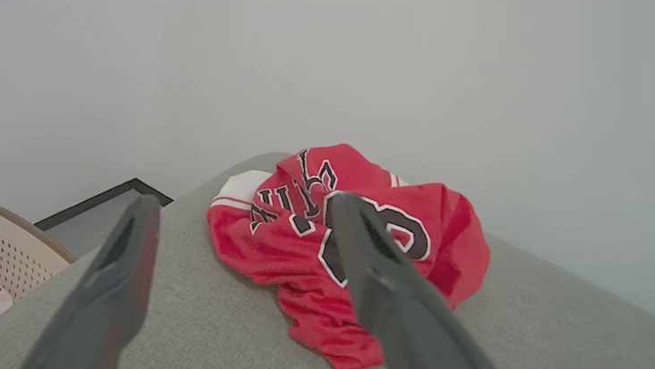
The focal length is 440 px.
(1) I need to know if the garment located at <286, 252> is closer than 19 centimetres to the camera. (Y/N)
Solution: N
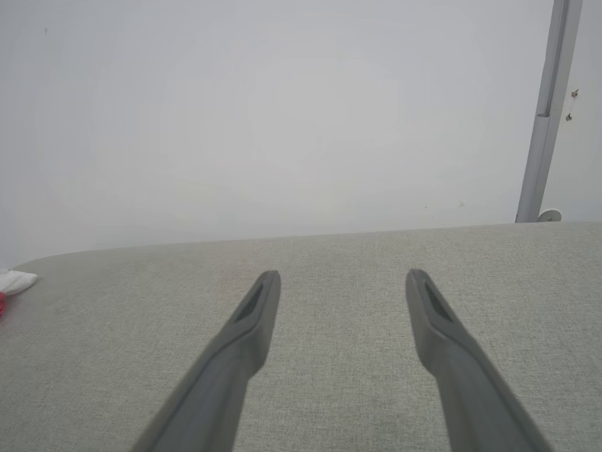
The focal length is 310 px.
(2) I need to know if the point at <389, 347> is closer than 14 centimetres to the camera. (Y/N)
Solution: N
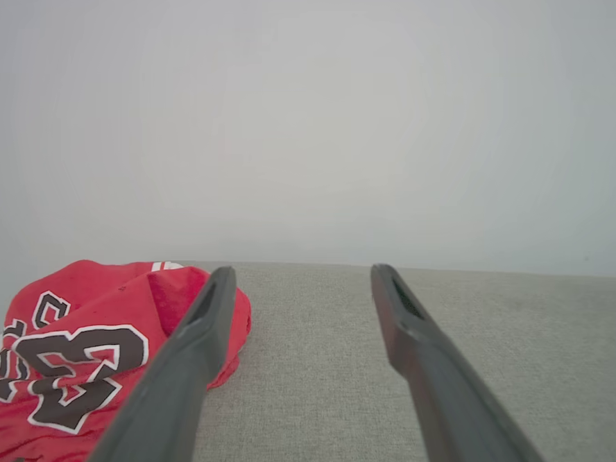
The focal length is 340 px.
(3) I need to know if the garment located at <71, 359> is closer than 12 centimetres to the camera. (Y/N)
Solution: N
